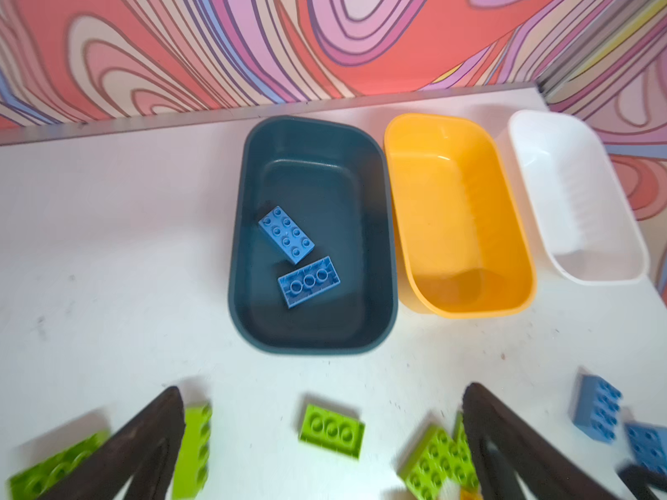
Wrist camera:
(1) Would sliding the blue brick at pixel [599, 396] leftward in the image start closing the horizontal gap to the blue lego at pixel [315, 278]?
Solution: Yes.
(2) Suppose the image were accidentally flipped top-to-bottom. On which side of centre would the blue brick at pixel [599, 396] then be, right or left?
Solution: Right.
